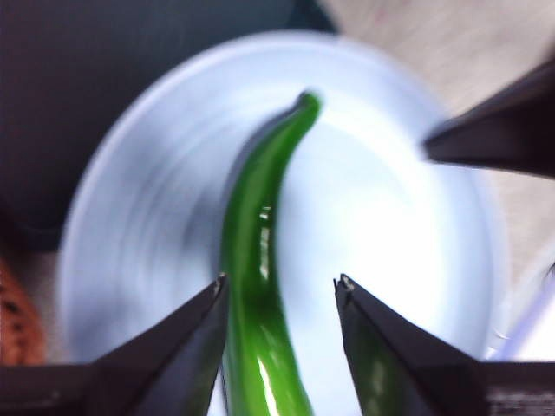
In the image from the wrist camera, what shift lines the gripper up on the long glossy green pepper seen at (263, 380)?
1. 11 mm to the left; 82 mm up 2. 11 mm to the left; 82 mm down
2. 11 mm to the left; 82 mm down
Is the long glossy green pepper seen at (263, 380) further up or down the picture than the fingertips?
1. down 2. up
1. down
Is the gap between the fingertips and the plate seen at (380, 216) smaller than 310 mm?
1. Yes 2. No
1. Yes
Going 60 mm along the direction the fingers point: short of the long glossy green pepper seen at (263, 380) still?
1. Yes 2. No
2. No
